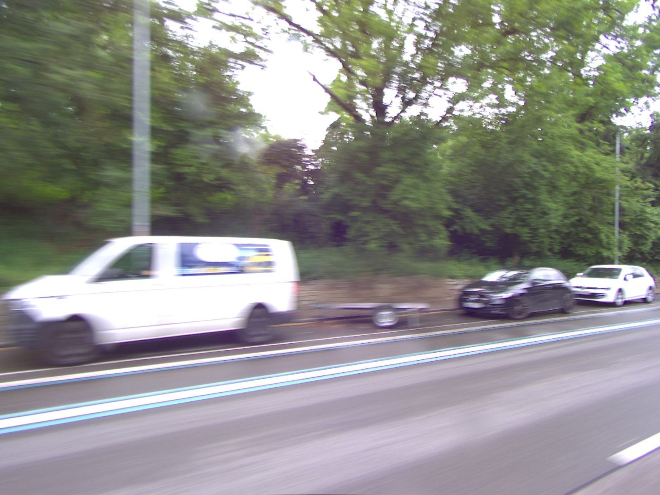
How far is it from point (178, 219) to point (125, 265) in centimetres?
732

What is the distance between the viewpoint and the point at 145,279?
650cm

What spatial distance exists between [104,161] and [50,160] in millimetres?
1894

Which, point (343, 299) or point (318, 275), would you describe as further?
point (318, 275)

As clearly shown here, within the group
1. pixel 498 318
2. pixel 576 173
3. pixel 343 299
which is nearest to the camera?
pixel 343 299

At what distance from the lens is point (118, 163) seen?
38.3ft

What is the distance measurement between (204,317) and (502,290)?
321 inches

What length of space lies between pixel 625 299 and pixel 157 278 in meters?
17.4

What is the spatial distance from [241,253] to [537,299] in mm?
8937

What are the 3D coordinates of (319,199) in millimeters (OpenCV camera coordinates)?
(-405, -1731, 15058)

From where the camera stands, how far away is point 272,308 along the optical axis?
7.88 m

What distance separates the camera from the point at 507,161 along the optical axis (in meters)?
17.6

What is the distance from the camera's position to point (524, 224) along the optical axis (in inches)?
722

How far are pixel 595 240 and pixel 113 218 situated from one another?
898 inches

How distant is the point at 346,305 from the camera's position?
10.1 metres

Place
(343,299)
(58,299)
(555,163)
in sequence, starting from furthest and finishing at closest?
(555,163)
(343,299)
(58,299)

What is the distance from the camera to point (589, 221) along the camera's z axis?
21712 millimetres

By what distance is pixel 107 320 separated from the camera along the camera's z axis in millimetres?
6178

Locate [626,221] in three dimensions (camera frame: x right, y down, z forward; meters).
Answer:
(16.61, -1.41, 23.23)

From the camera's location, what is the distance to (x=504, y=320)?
10.3m

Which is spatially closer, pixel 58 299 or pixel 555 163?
pixel 58 299

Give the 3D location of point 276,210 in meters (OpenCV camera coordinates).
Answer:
(-1.94, -1.30, 14.81)

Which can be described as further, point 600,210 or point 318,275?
point 600,210
